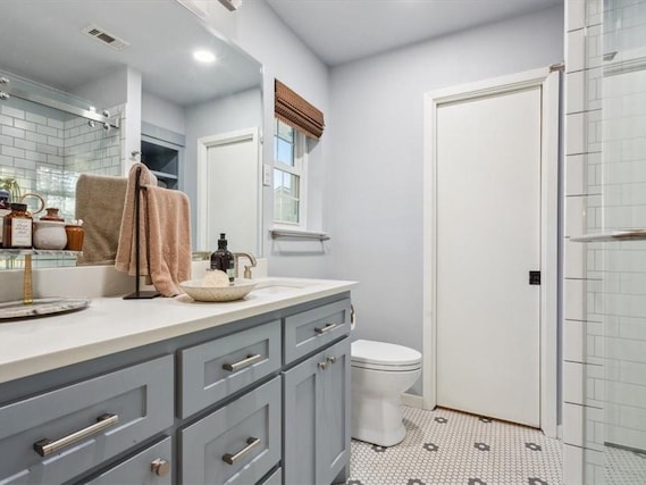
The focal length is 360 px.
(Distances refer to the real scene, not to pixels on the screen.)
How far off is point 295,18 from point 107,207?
1.65m

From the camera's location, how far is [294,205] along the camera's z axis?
8.42 ft

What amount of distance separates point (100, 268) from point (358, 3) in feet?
6.31

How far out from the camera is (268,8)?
2.04 meters

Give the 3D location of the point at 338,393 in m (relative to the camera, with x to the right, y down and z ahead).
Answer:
(0.07, 0.64, 1.52)

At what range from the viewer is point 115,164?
1242mm

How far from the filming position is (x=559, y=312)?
202cm

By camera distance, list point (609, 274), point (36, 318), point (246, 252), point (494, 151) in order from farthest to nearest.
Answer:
point (494, 151) → point (246, 252) → point (609, 274) → point (36, 318)

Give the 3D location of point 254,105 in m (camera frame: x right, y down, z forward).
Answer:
(-0.37, -0.74, 1.92)

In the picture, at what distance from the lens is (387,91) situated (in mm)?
2504

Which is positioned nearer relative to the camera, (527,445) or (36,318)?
(36,318)

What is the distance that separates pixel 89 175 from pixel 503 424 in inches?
97.6

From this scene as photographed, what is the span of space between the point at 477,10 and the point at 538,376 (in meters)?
2.15

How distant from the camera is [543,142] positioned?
2.08 meters

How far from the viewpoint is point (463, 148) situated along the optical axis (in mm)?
2303

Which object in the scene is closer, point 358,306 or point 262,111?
point 262,111

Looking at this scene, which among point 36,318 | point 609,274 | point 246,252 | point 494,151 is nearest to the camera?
point 36,318

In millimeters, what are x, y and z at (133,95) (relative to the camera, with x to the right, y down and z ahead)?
(-703, -542, 1303)

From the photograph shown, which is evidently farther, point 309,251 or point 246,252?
point 309,251

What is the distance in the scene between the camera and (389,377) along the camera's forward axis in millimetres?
1849

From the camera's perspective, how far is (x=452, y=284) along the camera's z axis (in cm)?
234

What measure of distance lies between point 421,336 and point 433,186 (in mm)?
990

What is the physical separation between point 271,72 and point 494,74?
135 cm
